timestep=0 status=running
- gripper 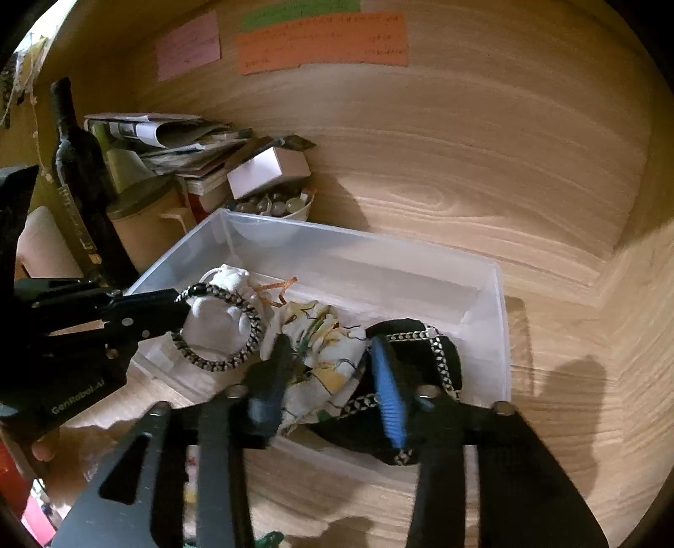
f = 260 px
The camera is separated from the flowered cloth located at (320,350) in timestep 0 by 5.0 inches.
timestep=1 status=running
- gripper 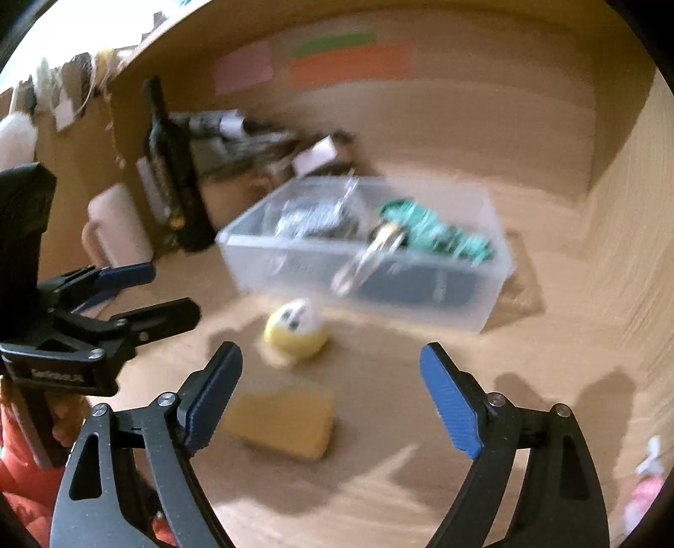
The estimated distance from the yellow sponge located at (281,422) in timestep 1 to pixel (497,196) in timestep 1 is 16.6 inches.
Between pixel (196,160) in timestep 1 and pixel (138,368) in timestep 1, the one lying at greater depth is pixel (196,160) in timestep 1.
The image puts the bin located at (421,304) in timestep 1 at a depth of 7.7 inches.
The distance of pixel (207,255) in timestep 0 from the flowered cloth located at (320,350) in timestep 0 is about 6.3 inches.
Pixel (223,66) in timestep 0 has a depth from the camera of 9.1 inches.
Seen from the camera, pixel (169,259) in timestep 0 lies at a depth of 7.2 inches.
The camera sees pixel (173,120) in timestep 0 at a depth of 7.9 inches.
